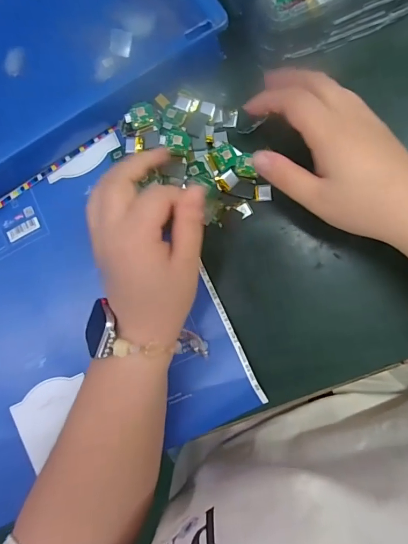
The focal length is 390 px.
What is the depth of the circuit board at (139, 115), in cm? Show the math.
Endpoints: (124, 117), (157, 117)
True span ≈ 2.9 cm
Span in pixels = 157 - 124 = 33 px
Distance = focal length · true span / span in pixels = 390 · 2.9 / 33 = 34.3 cm
